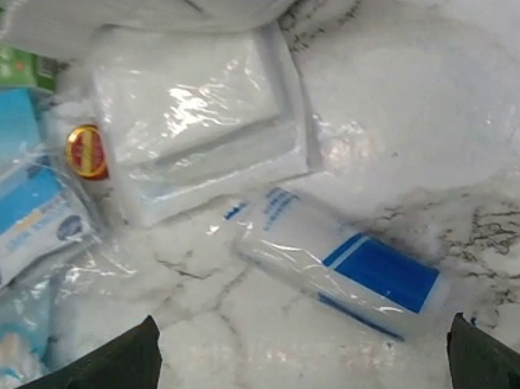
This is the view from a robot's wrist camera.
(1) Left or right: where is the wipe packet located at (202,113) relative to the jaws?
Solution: left
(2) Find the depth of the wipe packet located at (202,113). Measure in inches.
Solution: 8.9
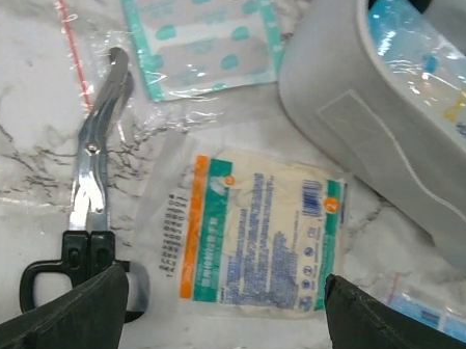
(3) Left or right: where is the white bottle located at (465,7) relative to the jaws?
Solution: right
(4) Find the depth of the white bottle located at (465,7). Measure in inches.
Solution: 9.7
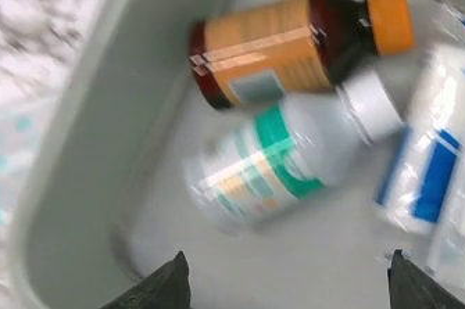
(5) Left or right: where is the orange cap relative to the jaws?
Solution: right
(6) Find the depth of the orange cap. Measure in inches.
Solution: 9.1
